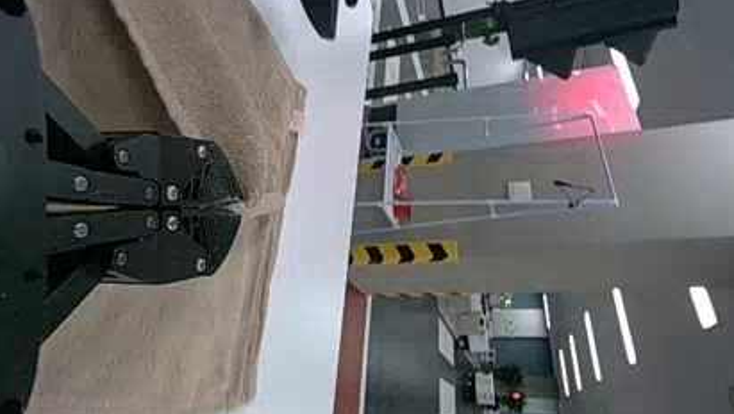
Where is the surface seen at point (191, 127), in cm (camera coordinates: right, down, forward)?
(-11.9, -5.4, 26.2)

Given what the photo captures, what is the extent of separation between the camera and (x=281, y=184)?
0.379 metres

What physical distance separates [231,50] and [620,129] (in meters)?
2.464

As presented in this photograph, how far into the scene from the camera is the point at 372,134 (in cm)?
271.0

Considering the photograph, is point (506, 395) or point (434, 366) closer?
point (434, 366)

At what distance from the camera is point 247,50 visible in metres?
0.344

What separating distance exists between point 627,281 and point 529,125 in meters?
1.128

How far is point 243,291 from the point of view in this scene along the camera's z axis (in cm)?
31.2

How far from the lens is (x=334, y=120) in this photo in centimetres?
55.6

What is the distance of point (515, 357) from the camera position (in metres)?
13.473

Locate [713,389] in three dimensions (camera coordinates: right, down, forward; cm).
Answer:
(299.7, 158.5, 332.3)

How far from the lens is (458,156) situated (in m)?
2.430

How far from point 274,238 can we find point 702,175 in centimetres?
235.6

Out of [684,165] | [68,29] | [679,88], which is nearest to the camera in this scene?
[68,29]

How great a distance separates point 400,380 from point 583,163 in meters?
2.840

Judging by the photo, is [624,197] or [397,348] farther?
[397,348]

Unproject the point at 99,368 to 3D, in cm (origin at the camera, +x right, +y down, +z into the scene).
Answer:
(-14.1, 8.5, 20.3)

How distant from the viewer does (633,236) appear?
6.191ft

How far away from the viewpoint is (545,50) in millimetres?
1882

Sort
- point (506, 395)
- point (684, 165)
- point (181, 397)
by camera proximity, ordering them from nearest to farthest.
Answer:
point (181, 397) < point (684, 165) < point (506, 395)

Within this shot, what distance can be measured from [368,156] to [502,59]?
6636 mm

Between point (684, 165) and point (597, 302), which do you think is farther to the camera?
point (597, 302)

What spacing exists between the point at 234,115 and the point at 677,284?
2915 mm
